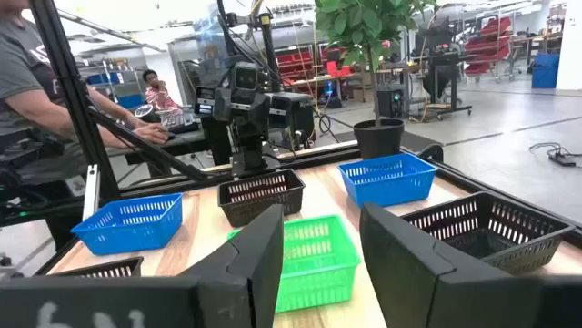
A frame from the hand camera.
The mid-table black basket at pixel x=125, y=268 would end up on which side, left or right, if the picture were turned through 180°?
right

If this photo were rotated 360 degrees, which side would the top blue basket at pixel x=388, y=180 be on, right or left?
right

